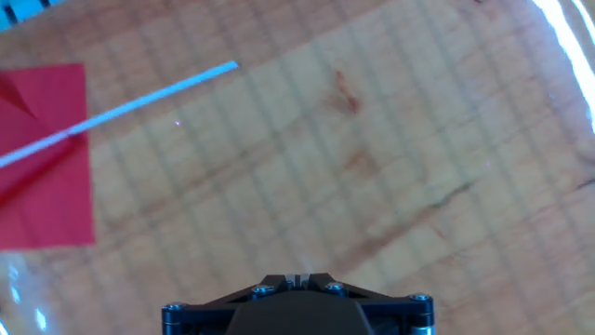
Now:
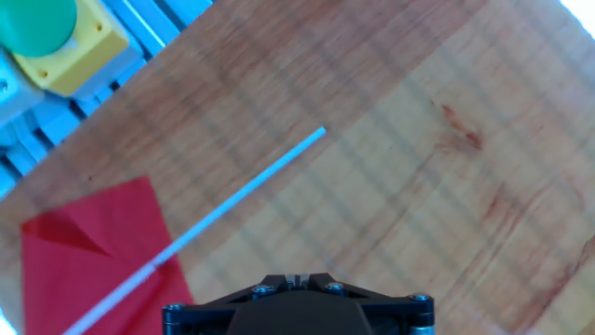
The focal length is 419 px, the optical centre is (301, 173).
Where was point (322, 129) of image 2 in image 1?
[233, 63]
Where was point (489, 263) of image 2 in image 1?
[338, 206]
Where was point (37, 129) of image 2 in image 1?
[11, 5]
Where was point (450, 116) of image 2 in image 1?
[340, 81]
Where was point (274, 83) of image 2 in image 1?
[206, 16]
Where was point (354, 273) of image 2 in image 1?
[228, 184]
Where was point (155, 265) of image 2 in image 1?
[68, 134]
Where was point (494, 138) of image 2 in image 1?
[369, 107]
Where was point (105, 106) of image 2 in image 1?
[67, 2]
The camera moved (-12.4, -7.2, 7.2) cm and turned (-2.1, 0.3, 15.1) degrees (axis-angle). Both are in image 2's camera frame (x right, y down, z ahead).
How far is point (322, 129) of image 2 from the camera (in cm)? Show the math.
Same point in image 1: (233, 63)
Lens distortion: small
With the camera's turn undone = (233, 63) rotated by (2.1, -0.3, -15.1) degrees = (201, 69)
Shift in x = 201 - 322 = -121 px
Pixels from centre = 201 - 301 = -100 px
Depth = (focal length · move right - pixels from centre · move ahead) / shift = (419 · (-12.4) - (-100) · 7.2) / (-121) = (-5195.6 - (-720)) / (-121) = -4475.6 / (-121) = 37.0 cm
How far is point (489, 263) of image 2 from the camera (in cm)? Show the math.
Same point in image 1: (338, 206)
Lens distortion: small
With the camera's turn undone = (338, 206) rotated by (2.1, -0.3, -15.1) degrees = (341, 180)
Shift in x = 341 - 489 = -148 px
Pixels from centre = 341 - 301 = 40 px
Depth = (focal length · move right - pixels from centre · move ahead) / shift = (419 · (-12.4) - 40 · 7.2) / (-148) = (-5195.6 - 288) / (-148) = -5483.6 / (-148) = 37.1 cm
